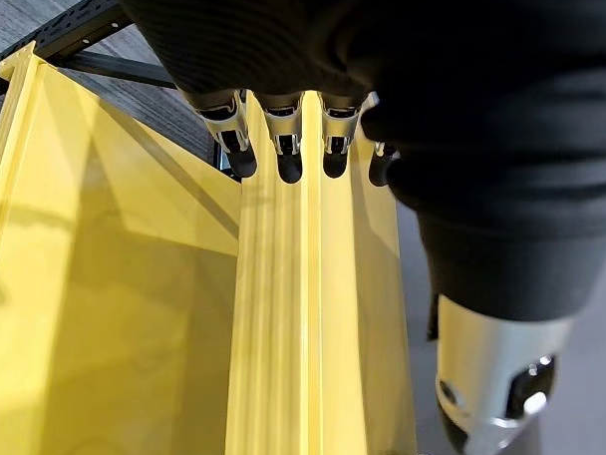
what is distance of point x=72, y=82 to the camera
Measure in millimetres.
~407 mm
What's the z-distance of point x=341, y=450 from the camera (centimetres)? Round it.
~14 cm
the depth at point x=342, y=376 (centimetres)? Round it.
~16 cm
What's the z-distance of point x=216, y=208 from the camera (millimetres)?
~593 mm
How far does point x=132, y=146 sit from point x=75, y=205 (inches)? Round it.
~5 in
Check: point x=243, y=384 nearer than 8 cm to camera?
no
